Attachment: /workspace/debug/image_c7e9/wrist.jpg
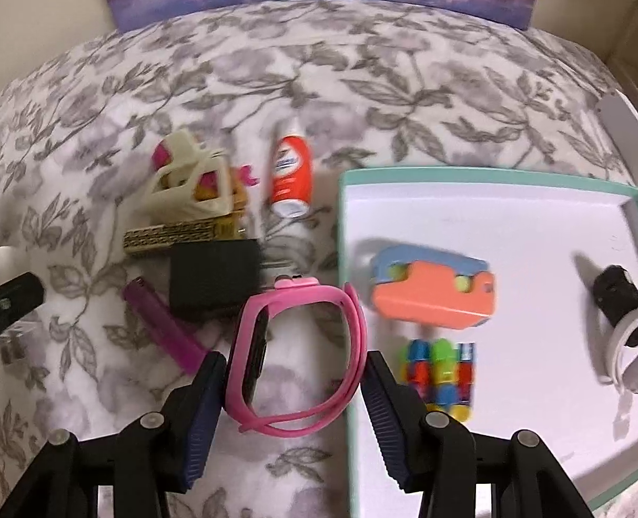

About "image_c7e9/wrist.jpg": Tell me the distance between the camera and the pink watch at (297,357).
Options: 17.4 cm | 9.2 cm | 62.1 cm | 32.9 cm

17.4 cm

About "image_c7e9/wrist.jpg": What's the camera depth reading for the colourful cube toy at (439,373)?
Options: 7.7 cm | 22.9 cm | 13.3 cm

13.3 cm

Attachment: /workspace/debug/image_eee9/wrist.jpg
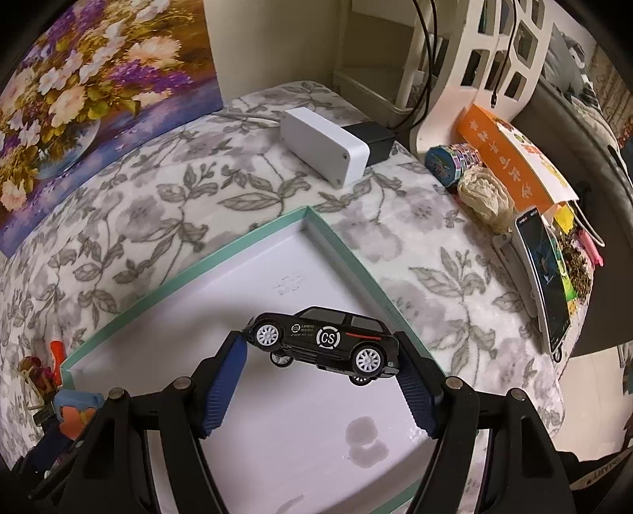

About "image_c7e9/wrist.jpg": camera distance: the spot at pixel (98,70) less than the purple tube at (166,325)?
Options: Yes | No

No

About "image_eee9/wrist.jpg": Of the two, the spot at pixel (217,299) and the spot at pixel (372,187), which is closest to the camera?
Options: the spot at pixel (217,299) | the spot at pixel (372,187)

the spot at pixel (217,299)

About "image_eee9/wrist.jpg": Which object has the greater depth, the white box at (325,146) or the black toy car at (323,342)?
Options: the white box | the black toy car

the white box

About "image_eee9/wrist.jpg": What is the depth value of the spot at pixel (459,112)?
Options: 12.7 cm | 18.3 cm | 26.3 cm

26.3 cm

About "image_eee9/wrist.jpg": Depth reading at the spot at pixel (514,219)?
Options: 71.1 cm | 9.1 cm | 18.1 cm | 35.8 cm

18.1 cm

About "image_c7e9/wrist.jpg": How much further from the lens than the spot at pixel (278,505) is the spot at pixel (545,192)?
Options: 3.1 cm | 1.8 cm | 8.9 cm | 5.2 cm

5.2 cm

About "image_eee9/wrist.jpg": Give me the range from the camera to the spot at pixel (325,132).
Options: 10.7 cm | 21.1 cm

21.1 cm

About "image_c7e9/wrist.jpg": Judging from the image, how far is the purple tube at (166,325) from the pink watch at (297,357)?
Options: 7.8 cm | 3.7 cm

7.8 cm

